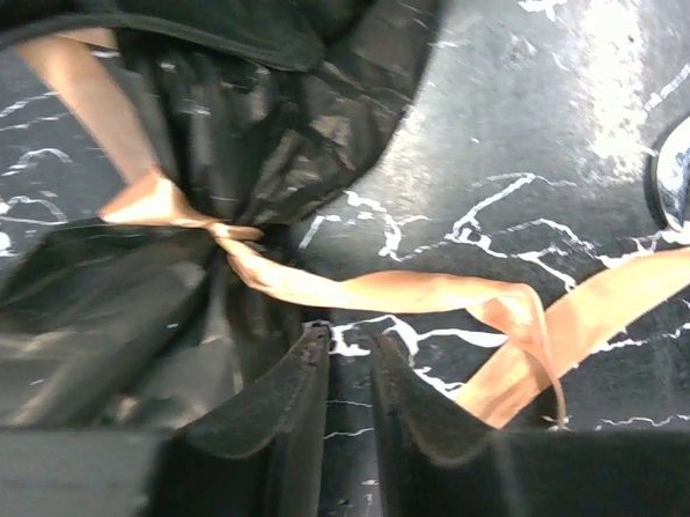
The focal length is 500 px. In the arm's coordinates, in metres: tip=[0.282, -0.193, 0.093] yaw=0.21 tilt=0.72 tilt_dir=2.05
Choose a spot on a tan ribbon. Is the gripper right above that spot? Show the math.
Tan ribbon: pixel (556, 335)
Spot straight below the gripper: (371, 311)
Gap right in the image ≈ 0.071 m
Gap up in the image ≈ -0.015 m
Image right, in the arm's axes = (cos(yaw), sin(yaw)) = (cos(0.21), sin(0.21)) = (0.978, 0.208)
Image up, in the arm's axes = (-sin(yaw), cos(yaw)) = (-0.208, 0.978)
Move = gap right × image right + gap up × image up = 0.071 × (0.978, 0.208) + (-0.015) × (-0.208, 0.978) = (0.073, 0.000) m
Target = tip + move = (0.282, -0.193) + (0.073, 0.000) = (0.355, -0.193) m
Distance to move = √(0.073² + 0.000²) = 0.073 m
Lined up (within 0.02 m)? 0.073 ≥ 0.02, so no
